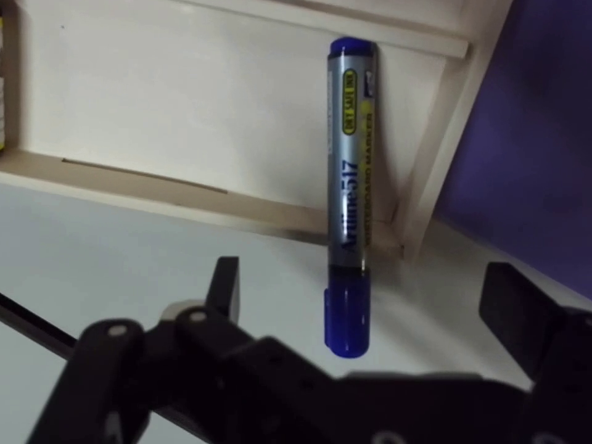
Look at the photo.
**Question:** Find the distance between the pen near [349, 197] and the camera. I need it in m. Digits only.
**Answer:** 0.178

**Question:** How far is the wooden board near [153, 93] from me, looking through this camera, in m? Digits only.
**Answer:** 0.197

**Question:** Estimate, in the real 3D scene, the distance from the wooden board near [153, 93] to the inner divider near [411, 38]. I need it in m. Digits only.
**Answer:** 0.109

